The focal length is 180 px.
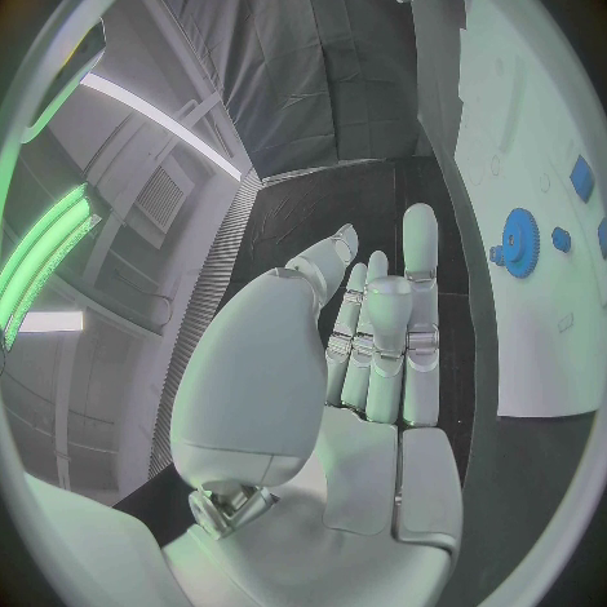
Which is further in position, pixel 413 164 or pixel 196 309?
pixel 196 309

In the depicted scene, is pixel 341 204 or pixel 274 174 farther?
pixel 274 174

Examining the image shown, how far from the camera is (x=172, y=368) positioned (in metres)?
1.020

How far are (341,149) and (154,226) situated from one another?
1.812 meters

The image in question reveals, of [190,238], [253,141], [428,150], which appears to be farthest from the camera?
[190,238]

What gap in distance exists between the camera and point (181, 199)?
157.7cm

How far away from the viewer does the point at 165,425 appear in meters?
0.857

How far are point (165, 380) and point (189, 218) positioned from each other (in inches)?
55.36

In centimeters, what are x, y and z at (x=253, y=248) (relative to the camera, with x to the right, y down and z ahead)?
(-32.9, -29.0, 111.1)

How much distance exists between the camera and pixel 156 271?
1.443m

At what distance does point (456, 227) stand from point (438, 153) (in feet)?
1.709

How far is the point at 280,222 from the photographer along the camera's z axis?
1094mm

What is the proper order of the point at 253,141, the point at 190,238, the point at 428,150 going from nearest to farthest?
the point at 428,150 < the point at 253,141 < the point at 190,238

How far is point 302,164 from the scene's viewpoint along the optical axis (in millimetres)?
1151

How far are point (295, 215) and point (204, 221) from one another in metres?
1.145

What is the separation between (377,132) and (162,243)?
2.084 meters

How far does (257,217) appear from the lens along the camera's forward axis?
1241 millimetres

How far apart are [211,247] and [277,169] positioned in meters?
0.771

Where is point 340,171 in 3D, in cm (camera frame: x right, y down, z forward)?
(25.4, -73.6, 107.1)

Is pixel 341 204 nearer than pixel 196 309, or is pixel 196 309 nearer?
pixel 341 204

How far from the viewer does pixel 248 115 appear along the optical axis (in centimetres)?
91.4

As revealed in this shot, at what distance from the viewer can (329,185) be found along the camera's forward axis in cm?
104.8

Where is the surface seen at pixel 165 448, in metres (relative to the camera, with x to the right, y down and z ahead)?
(-0.903, 0.763, 0.789)
